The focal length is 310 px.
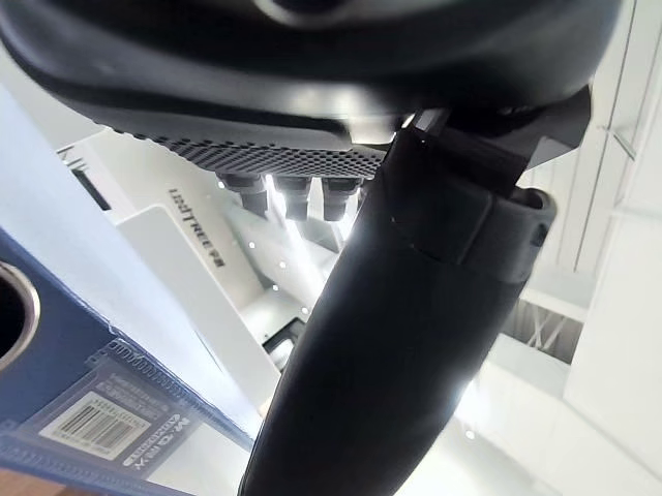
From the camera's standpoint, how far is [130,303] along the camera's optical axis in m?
0.123

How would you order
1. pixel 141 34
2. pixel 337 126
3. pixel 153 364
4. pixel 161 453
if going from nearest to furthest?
1. pixel 141 34
2. pixel 337 126
3. pixel 153 364
4. pixel 161 453

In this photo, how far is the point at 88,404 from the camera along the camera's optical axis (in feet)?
0.284

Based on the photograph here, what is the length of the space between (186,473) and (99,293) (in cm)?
9.3

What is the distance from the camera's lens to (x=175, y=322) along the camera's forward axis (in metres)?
0.216

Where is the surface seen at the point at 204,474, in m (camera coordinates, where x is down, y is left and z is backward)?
(0.098, 0.064, -0.145)

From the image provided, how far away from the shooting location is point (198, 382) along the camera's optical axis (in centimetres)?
12.9

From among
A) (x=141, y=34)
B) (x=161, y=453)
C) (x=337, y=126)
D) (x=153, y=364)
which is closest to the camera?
(x=141, y=34)

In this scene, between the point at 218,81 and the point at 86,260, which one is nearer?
the point at 218,81

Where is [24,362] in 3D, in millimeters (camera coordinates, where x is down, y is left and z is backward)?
(22, 73, -70)

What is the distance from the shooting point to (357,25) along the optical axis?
0.037 m

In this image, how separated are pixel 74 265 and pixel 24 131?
5.28 inches

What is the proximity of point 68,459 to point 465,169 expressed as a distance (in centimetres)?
12.6

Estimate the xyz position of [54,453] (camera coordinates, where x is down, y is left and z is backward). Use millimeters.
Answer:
(52, 79, -84)

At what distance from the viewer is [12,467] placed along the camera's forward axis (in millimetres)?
77

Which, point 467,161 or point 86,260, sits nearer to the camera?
point 467,161

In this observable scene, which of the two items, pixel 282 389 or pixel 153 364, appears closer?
pixel 282 389

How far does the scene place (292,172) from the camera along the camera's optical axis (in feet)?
0.342

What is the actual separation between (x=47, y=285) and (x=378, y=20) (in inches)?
3.22

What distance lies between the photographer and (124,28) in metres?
0.036

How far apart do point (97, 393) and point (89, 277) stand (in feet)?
0.109

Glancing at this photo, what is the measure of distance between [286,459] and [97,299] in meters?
0.067

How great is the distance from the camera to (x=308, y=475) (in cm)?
6.4
